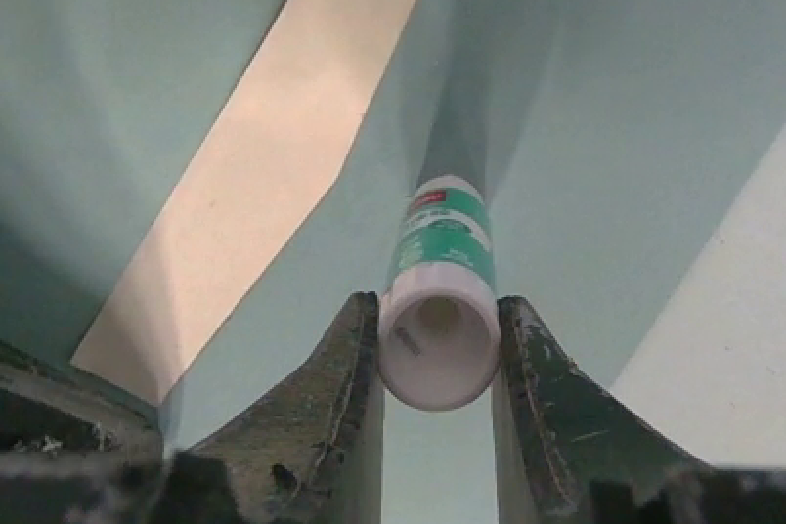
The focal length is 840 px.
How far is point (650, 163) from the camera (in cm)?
19.0
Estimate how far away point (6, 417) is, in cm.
16.0
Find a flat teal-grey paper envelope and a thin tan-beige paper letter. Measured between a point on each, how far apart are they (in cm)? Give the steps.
Flat teal-grey paper envelope: at (646, 2), depth ≈ 18.7 cm
Thin tan-beige paper letter: at (255, 159), depth ≈ 19.3 cm
Offset in the image plane ≈ 9.5 cm
Depth offset = 19.3 - 18.7 = 0.6 cm
Distance = sqrt(offset in the image plane^2 + depth offset^2) = sqrt(9.5^2 + 0.6^2) = 9.5 cm
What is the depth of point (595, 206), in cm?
19.1
